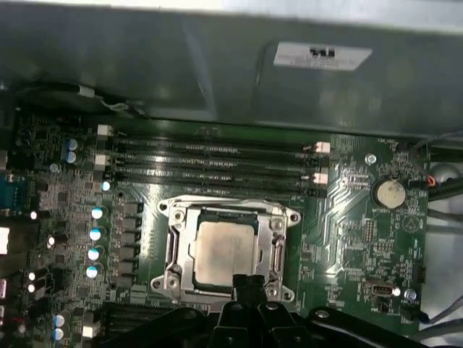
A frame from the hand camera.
[request] If someone said the round silver coin battery @ <390, 193> is to the right of the flat metal cpu in this photo, would they be wrong?
[reply] no
[request] Measuring x from the photo's centre, increasing to the left, is the green motherboard @ <354, 217>'s horizontal error negative or positive?
[reply] negative
[request] After exchanging the two side halves of this picture, would the right half contain the part of the green motherboard @ <354, 217>?
[reply] no
[request] Which way could the round silver coin battery @ <390, 193> slide in the image and risk hitting the flat metal cpu, left or right?
[reply] left
